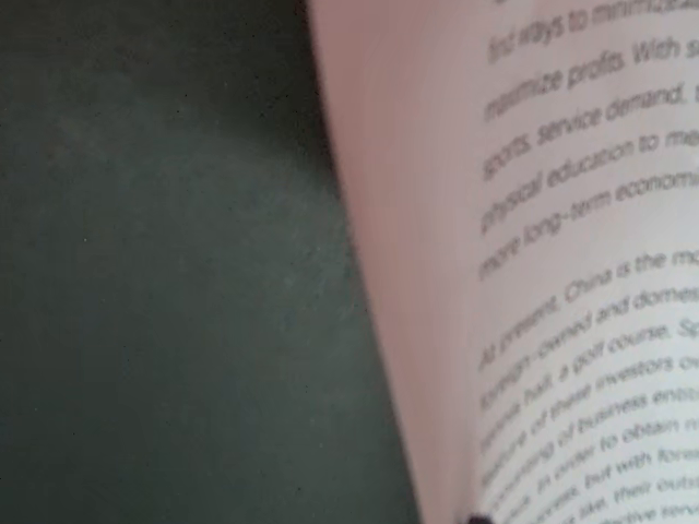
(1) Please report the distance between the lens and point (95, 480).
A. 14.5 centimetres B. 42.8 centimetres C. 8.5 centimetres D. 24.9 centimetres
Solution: A. 14.5 centimetres
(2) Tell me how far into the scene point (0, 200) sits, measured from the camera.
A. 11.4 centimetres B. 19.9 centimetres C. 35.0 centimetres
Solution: A. 11.4 centimetres
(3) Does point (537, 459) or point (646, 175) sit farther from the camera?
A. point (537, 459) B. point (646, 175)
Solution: A. point (537, 459)
